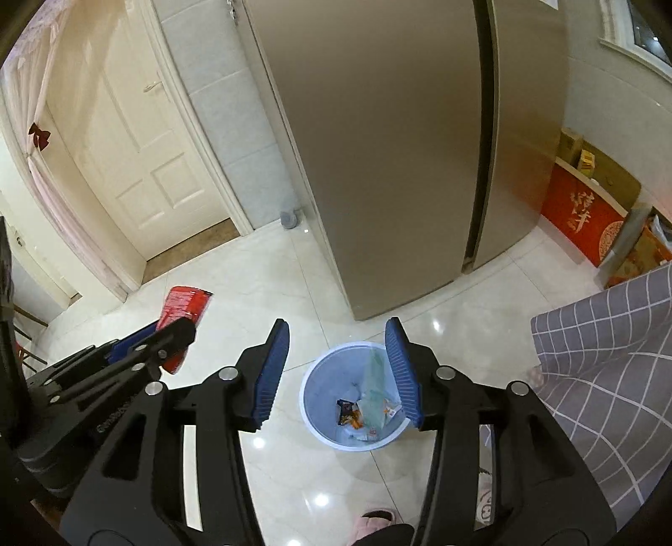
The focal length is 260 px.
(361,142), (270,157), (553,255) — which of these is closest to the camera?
(361,142)

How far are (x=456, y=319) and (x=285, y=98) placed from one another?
2.562 ft

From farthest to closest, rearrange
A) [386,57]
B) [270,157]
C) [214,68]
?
[270,157]
[214,68]
[386,57]

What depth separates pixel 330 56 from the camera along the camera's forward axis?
0.980 ft

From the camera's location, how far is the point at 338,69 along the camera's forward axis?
31.8cm

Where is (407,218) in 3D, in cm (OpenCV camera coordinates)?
(16.0, -9.3, 57.9)

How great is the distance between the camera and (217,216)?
56.71 inches

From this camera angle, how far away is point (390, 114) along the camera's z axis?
1.287 feet

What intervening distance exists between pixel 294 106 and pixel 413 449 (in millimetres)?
825

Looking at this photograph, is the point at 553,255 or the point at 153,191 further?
the point at 153,191

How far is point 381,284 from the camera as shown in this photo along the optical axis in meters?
0.719

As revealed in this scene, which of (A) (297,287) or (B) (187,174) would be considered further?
(B) (187,174)

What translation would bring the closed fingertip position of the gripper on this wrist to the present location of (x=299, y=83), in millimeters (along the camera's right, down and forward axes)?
(-58, -298, 191)

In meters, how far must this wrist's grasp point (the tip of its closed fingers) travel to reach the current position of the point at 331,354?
0.454

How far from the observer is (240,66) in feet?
2.533

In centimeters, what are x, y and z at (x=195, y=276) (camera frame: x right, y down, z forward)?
(-74.5, 9.1, 121.5)

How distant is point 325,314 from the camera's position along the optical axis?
91.0 cm

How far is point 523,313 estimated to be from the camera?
2.340ft

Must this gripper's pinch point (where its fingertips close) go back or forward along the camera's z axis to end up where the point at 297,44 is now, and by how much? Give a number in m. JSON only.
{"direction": "forward", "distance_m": 0.144}

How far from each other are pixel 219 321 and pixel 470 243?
101.1cm

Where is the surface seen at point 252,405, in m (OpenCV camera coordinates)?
(-0.026, 0.045, 0.068)

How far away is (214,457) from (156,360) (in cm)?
8.1

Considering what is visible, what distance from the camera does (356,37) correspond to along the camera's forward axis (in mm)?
283

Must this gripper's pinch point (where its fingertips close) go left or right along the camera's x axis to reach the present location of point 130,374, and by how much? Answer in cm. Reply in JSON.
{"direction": "left", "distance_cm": 8.1}

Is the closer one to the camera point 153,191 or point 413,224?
point 413,224

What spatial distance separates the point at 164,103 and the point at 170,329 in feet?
4.400

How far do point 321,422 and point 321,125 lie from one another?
24.48 inches
